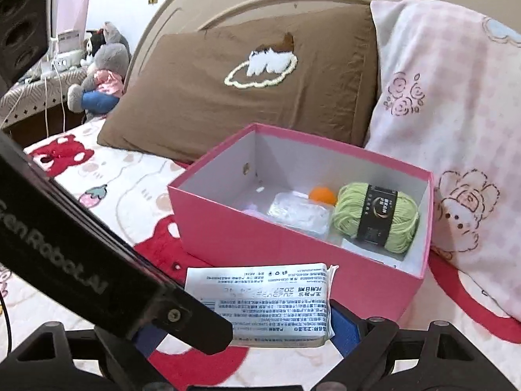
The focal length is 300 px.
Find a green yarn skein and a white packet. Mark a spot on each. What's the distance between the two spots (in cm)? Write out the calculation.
Green yarn skein: pixel (346, 217), depth ≈ 36.1 cm
White packet: pixel (272, 306), depth ≈ 12.6 cm
Difference in the image plane ≈ 13.2 cm
Depth difference = 36.1 − 12.6 = 23.5 cm
Straight-line distance = √(difference in the image plane² + depth difference²) = √(13.2² + 23.5²) = 27.0 cm
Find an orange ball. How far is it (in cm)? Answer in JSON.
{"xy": [320, 194], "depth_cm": 41.8}
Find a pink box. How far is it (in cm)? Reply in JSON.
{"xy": [263, 162], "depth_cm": 47.2}
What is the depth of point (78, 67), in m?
1.063
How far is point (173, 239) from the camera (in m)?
0.405
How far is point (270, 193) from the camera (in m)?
0.477
